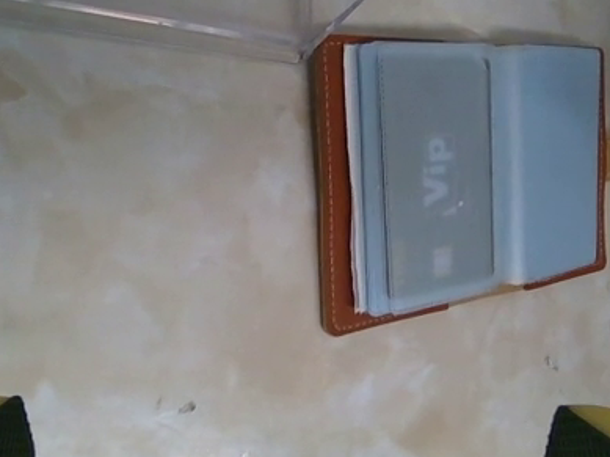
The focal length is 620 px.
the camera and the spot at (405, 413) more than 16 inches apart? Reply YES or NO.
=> NO
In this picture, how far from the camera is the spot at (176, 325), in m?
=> 0.190 metres
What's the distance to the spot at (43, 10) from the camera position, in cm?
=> 16.1 centimetres
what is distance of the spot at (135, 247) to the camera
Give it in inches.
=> 7.1 inches
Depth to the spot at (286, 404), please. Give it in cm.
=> 21.4 centimetres
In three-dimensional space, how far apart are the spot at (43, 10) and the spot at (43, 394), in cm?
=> 10.5 centimetres
